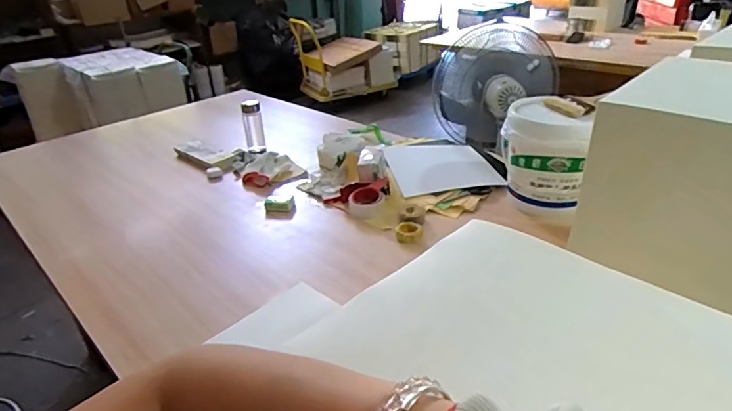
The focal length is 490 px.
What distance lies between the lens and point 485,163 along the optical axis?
1559 mm

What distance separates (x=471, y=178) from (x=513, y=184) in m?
0.261

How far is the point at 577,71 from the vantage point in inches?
88.02

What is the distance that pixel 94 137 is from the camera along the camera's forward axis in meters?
2.033

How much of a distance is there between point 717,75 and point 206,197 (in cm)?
134.8

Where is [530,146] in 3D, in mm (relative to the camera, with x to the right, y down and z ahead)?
(404, -144, 1192)

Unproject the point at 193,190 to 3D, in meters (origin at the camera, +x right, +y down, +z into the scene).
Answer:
(-0.549, -0.049, 1.546)

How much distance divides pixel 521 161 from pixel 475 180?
303mm

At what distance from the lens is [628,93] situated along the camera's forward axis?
56.5cm

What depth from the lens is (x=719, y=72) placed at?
0.542m

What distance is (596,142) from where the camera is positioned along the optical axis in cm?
55.2

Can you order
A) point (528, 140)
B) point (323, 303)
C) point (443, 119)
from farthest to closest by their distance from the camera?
point (443, 119), point (528, 140), point (323, 303)

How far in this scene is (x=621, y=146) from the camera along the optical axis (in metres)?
0.534

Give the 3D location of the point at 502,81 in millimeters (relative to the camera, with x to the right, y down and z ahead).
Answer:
(423, -387, 1507)

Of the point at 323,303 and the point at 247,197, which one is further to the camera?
the point at 247,197

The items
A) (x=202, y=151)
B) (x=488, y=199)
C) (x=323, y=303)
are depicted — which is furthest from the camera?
(x=202, y=151)

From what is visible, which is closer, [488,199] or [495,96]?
[488,199]

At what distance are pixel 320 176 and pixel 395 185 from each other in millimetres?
261

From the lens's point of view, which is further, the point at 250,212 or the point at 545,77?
the point at 545,77

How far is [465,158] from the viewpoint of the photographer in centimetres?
155.4

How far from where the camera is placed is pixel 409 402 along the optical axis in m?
0.243

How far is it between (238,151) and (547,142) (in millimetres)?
1000

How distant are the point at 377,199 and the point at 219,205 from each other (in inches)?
21.27
